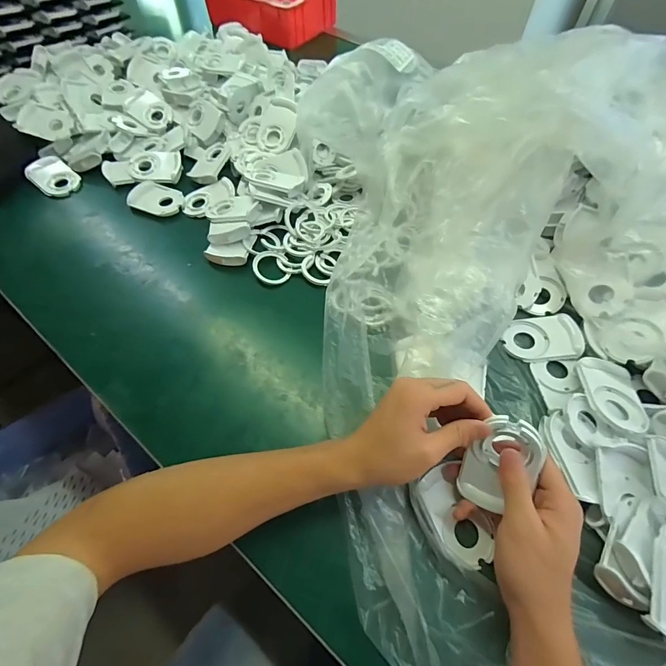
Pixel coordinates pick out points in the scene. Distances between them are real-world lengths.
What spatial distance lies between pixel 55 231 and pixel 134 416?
0.36 meters

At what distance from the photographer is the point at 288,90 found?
61.8cm

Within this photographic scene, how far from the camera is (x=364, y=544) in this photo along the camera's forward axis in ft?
1.06

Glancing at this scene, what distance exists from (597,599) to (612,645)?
0.099 ft

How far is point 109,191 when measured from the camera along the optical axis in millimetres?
611

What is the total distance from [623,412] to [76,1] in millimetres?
1221

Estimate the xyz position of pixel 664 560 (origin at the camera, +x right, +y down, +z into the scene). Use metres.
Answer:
(0.269, 0.184, 0.298)

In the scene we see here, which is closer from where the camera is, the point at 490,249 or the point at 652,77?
the point at 490,249

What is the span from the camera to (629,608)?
0.29 m

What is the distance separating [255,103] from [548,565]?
2.444 ft

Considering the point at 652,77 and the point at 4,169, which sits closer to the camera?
the point at 652,77

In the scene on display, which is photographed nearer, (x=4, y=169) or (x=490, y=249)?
(x=490, y=249)

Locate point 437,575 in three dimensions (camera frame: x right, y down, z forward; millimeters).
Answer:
(89, 207, 312)

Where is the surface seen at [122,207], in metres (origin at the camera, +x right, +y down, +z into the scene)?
(-0.337, -0.201, 0.587)

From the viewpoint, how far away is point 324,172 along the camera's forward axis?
59.7cm

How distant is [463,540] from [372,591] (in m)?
0.09

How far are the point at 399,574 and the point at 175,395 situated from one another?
11.09 inches

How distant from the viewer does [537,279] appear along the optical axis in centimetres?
45.6

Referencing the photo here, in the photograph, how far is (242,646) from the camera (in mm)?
421

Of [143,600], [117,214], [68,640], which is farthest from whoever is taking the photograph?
[143,600]

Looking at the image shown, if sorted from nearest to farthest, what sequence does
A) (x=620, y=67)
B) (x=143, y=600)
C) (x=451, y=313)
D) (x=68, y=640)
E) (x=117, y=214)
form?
(x=68, y=640), (x=451, y=313), (x=620, y=67), (x=117, y=214), (x=143, y=600)

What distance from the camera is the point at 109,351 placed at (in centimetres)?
43.1

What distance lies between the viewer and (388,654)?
0.926 ft
